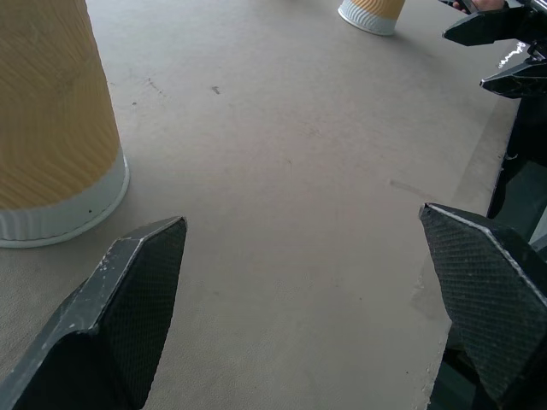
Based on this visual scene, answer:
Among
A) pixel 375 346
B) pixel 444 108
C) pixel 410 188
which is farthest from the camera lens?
pixel 444 108

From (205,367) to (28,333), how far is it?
58 mm

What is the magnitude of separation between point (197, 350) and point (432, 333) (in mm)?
100

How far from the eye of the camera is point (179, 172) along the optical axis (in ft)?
0.549

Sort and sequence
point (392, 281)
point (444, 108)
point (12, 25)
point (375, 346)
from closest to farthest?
point (12, 25), point (375, 346), point (392, 281), point (444, 108)

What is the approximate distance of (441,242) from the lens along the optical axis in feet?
0.298

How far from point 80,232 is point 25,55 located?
68 millimetres

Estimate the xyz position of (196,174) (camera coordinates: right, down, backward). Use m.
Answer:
(-0.040, -0.016, -0.169)

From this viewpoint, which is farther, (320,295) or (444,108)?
(444,108)

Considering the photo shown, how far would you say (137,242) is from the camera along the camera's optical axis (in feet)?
0.239

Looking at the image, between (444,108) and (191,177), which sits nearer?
(191,177)

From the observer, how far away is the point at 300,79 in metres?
0.260

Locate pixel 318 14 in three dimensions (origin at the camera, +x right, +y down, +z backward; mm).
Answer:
(46, -211, -368)

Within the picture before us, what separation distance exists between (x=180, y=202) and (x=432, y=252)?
107 mm

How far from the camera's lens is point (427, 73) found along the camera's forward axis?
1.116ft

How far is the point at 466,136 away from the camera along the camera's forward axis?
0.885ft

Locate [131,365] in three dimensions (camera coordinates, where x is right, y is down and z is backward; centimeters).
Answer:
(-2.8, 3.0, -6.4)

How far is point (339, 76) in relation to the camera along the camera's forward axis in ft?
0.926

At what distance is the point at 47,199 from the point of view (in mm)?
119

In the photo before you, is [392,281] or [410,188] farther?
[410,188]

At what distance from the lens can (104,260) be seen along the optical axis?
0.226 ft

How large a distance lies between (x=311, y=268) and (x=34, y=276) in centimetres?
10.7
